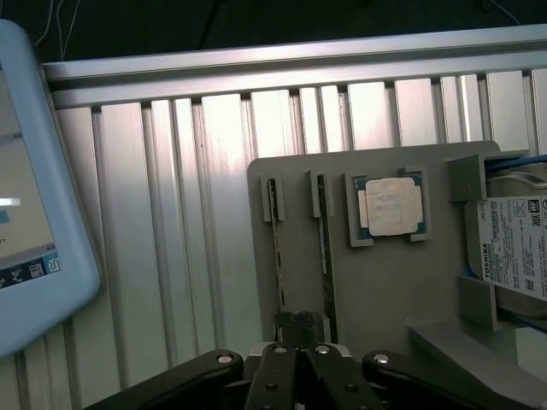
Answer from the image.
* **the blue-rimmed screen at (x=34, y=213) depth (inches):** 9
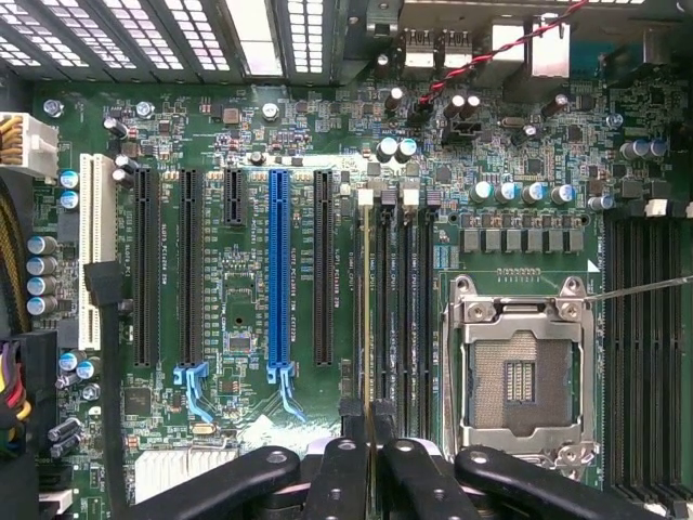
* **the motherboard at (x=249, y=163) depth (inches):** 8
